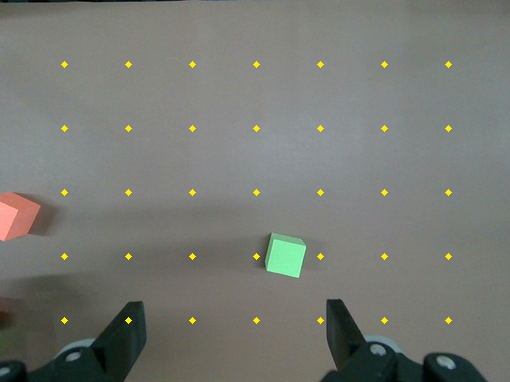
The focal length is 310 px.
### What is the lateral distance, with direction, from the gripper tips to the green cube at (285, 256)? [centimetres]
right: 6.6

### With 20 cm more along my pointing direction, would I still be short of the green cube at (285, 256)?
yes

